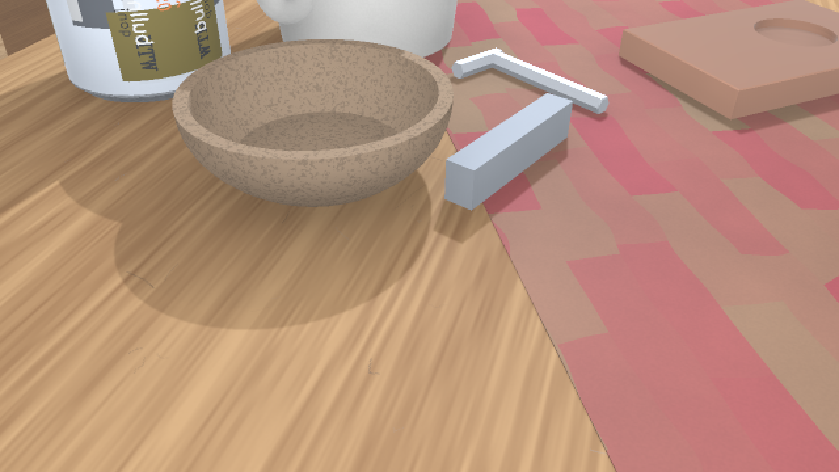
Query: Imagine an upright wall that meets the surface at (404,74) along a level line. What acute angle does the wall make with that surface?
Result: 11 degrees.
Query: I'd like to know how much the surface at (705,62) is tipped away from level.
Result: 1 degree.
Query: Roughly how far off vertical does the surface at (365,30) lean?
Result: 5 degrees.
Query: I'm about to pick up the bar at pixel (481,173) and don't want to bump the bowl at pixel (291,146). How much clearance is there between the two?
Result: 5 mm.
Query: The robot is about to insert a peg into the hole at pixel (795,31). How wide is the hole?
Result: 35 mm.
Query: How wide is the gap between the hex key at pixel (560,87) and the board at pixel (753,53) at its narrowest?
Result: 39 mm.
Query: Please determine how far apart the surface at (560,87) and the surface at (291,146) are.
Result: 114 mm.
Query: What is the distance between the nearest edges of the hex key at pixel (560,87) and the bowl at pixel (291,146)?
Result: 49 mm.
